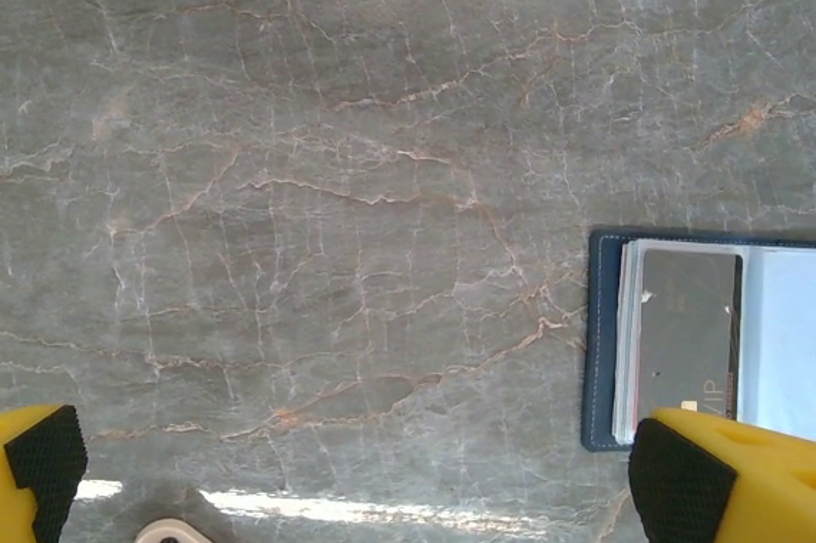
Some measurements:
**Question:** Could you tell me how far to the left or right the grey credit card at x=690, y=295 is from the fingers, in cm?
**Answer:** 15.6 cm right

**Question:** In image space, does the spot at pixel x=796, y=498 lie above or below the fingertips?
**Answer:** below

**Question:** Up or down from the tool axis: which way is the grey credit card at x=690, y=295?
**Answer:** down

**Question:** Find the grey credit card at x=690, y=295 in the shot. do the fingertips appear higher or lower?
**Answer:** lower

